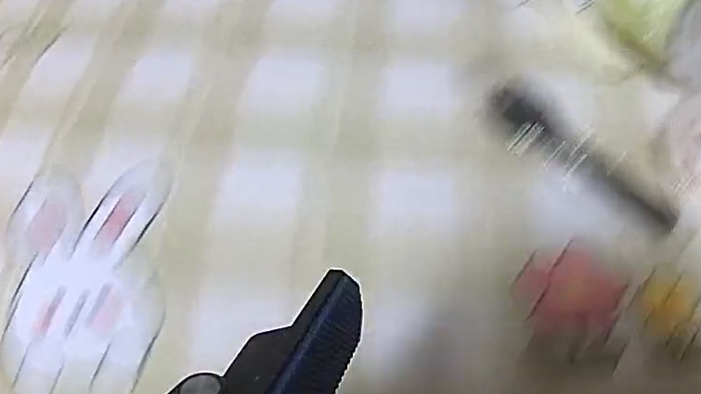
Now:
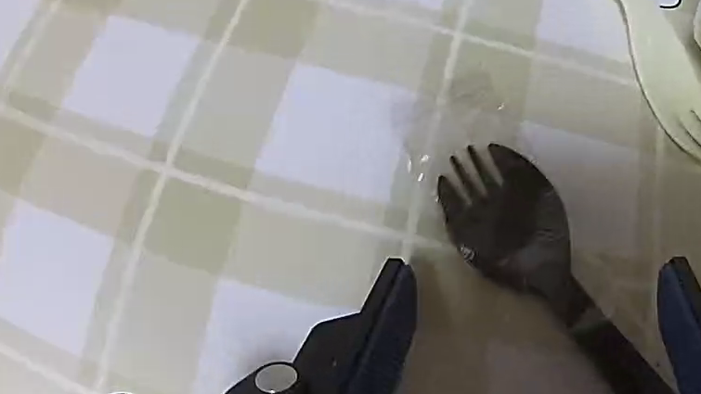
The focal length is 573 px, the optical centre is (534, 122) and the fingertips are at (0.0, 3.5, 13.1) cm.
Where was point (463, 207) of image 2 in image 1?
[494, 120]
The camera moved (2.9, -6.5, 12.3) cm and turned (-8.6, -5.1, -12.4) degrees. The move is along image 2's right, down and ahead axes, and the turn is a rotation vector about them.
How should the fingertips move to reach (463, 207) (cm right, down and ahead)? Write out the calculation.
Match in image 1: (494, 120)
Lens distortion: small
Corrected for the turn = (494, 120) rotated by (8.6, 5.1, 12.4) degrees = (555, 31)
Shift in y = 31 − 207 = -176 px
Pixels from centre = 31 − 122 = -91 px
Depth = (focal length × move down − pixels from centre × move ahead) / shift = (573 × (-6.5) − (-91) × 12.3) / (-176) = (-3724.5 − (-1119.3)) / (-176) = -2605.2 / (-176) = 14.8 cm
Right of the camera = (x − centre x) × depth / focal length = (463 − 534) × 14.8 / 573 = -1.8 cm
Down from the camera = (y − centre y) × depth / focal length = (207 − 122) × 14.8 / 573 = 2.2 cm
Offset = (right, down, depth) − fingertips = (-1.8, 2.2, 14.8) − (0.0, 3.5, 13.1) = (-1.8, -1.3, 1.7) cm
Between the fingers? no
